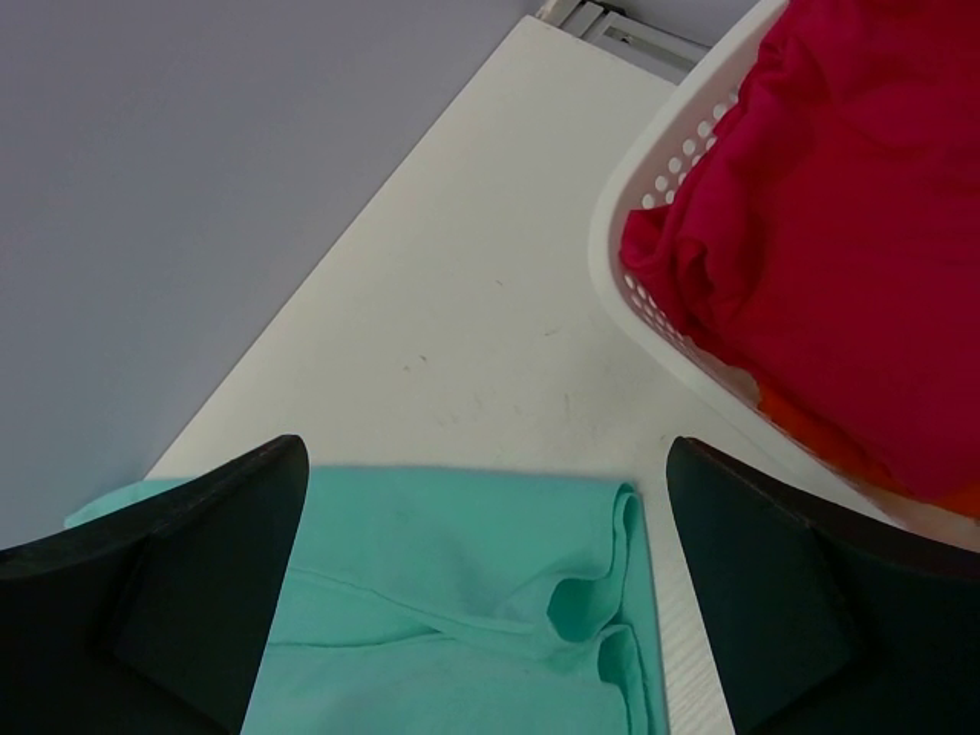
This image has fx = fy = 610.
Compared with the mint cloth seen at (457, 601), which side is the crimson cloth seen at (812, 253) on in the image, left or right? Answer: Right.
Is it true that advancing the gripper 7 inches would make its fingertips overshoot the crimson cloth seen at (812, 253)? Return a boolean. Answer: True
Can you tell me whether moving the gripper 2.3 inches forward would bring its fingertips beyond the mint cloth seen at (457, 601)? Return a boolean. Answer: True
